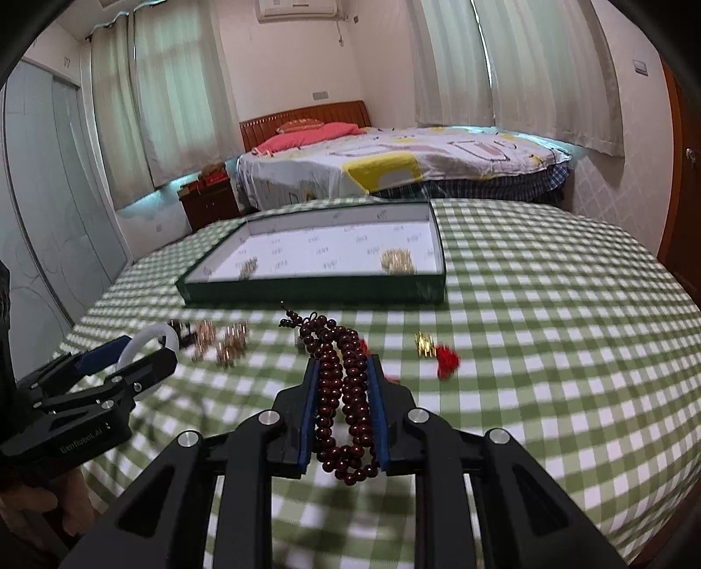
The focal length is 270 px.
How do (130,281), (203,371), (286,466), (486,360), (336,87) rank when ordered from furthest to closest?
(336,87) > (130,281) > (203,371) > (486,360) > (286,466)

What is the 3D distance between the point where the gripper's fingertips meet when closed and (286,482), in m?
0.08

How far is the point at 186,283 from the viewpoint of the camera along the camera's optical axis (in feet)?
0.99

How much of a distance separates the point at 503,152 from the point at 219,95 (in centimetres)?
228.2

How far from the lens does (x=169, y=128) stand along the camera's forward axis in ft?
5.36

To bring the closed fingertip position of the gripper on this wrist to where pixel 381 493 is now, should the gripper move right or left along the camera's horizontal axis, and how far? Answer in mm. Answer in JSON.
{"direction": "right", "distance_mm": 21}

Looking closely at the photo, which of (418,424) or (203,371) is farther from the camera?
(203,371)

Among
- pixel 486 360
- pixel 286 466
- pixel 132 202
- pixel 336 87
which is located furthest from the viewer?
pixel 336 87

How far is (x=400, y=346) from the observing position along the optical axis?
0.21 meters

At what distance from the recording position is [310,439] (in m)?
0.07

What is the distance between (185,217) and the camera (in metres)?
2.20

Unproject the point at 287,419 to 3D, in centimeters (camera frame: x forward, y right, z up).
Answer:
(7.6, -1.7, -3.7)

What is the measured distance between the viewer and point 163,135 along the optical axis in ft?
5.35

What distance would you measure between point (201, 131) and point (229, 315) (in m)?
2.44

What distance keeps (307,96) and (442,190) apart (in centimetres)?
238.8

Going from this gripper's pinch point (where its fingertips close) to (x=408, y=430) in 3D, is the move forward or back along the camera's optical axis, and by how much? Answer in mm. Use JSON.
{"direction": "back", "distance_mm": 60}

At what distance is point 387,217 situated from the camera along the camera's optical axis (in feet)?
1.33

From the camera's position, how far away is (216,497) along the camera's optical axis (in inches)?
4.20

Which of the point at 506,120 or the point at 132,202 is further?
the point at 132,202

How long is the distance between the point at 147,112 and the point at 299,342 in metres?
2.62

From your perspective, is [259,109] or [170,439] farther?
[259,109]

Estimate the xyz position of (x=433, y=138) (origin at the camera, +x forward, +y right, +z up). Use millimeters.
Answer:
(1084, 452, 795)

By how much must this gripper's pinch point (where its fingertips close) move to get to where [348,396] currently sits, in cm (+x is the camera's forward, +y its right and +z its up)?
(-2.2, 0.2, -0.4)

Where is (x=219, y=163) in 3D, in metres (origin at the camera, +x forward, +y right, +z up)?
(1.928, -1.050, 1.183)

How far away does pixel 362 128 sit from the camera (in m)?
2.35

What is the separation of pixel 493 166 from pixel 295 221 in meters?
0.78

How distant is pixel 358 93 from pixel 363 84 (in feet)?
0.44
